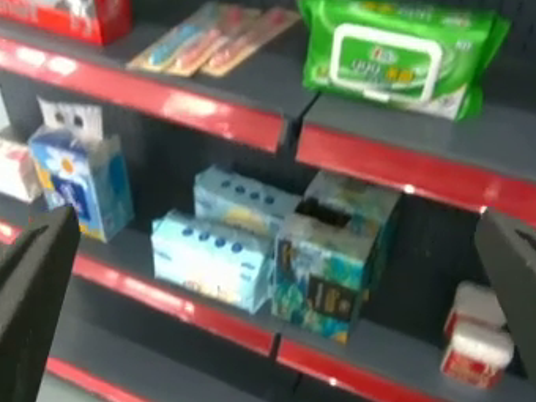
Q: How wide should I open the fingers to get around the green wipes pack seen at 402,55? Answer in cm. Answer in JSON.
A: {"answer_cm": 10.2}
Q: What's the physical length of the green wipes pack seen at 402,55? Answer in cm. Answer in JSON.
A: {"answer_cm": 18.8}
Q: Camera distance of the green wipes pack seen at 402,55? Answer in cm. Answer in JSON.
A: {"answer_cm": 53.9}
